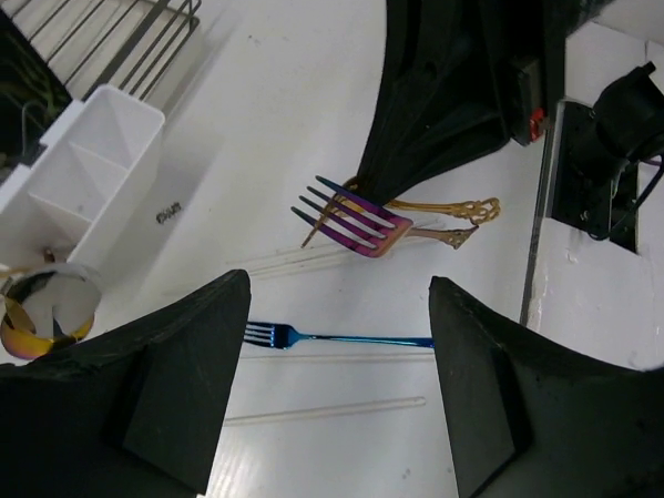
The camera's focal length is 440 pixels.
<question>Which side of the silver spoon located at (44, 312) is the midpoint between the silver spoon located at (44, 312) and the blue fork located at (344, 341), left or right?</question>
<answer>right</answer>
<question>In the OpenGL convention, where the camera looks down the negative z axis, which object has a z value nearer to zero, the silver spoon located at (44, 312) or the table among pale chopsticks located at (322, 412)?</question>
<answer>the silver spoon</answer>
<question>To push the silver spoon located at (44, 312) away from the table among pale chopsticks located at (322, 412), should I put my hand on the right or left side of the silver spoon located at (44, 312), as seen from the camera?</question>
<answer>right</answer>
<question>Turn this picture through a full turn: is the white divided tub located at (75, 182) then on the left or right of it?</question>
<answer>left</answer>
